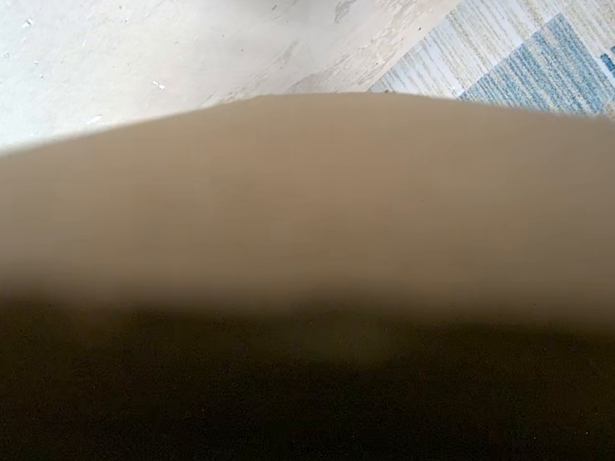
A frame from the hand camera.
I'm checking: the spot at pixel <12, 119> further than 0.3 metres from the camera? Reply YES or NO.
NO
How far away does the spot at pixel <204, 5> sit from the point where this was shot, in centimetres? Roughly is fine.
26 centimetres
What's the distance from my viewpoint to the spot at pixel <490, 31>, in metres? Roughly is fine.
0.66 metres
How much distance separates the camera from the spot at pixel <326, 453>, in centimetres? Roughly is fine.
7 centimetres
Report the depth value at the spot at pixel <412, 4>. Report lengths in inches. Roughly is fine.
20 inches
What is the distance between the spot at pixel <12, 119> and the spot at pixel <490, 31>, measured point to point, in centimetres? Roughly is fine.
66 centimetres
